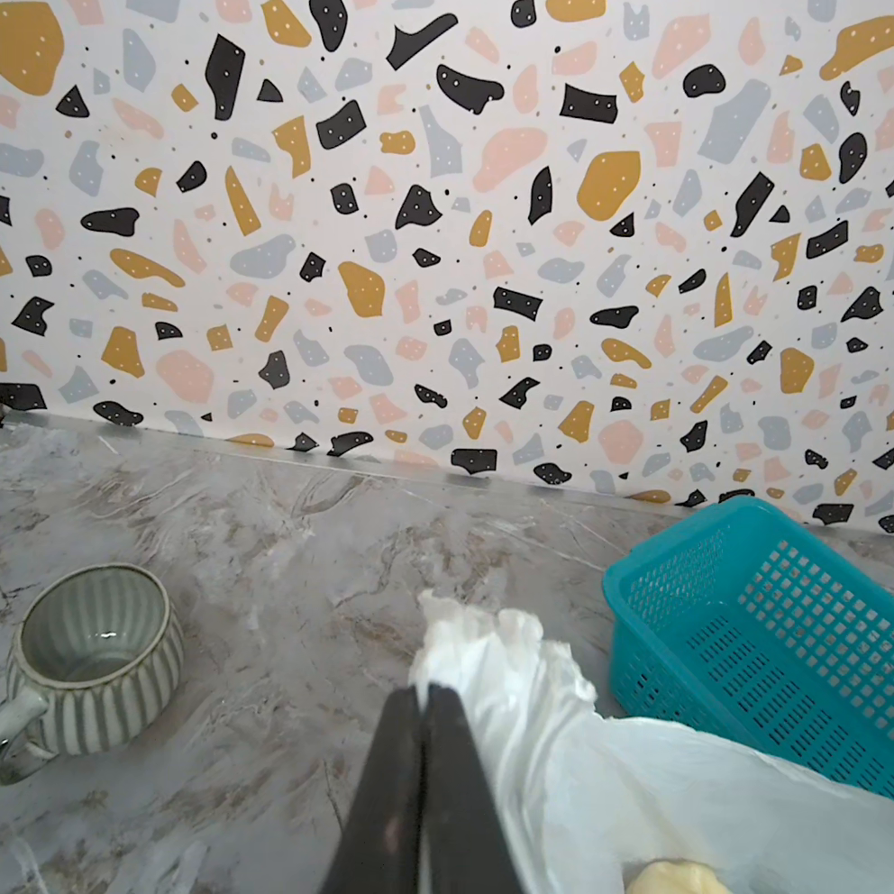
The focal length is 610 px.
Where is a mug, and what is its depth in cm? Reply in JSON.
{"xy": [95, 653], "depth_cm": 42.6}
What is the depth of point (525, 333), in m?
0.653
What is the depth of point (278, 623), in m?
0.499
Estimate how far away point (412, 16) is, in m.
0.493
